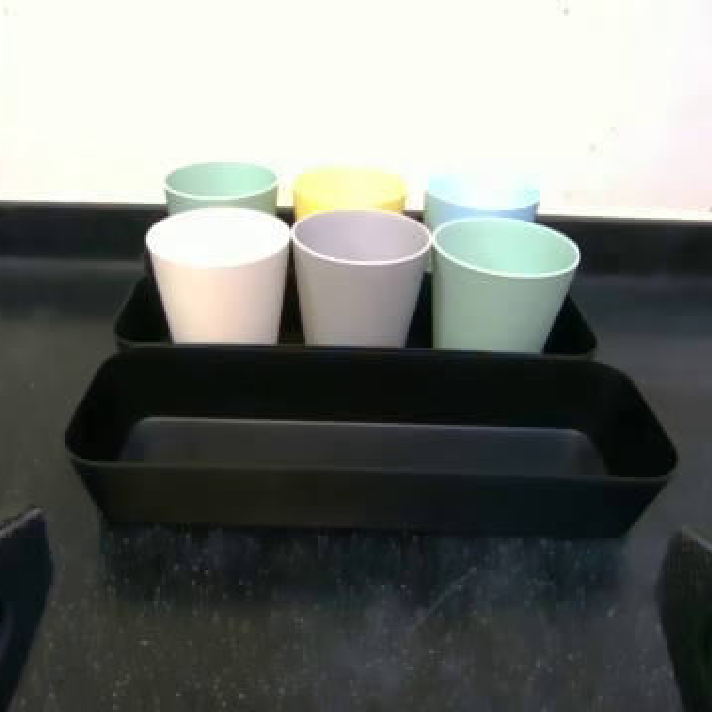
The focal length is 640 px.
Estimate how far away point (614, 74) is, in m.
0.465
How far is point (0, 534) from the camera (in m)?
0.089
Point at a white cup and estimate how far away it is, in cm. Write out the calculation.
Location: (218, 246)
Edges: (155, 275), (283, 275)
Apparent size = 283 − 155 = 128 px
True size ≈ 6.6 cm
Depth = focal length × true size / apparent size = 640 × 6.6 / 128 = 33.0 cm
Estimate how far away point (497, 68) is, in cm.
46.3
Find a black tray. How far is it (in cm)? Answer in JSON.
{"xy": [266, 436], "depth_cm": 33.7}
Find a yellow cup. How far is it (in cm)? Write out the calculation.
Location: (331, 188)
Edges: (293, 195), (405, 186)
Apparent size = √((405 − 293)² + (195 − 186)²) = 112 px
True size ≈ 8.0 cm
Depth = focal length × true size / apparent size = 640 × 8.0 / 112 = 45.7 cm
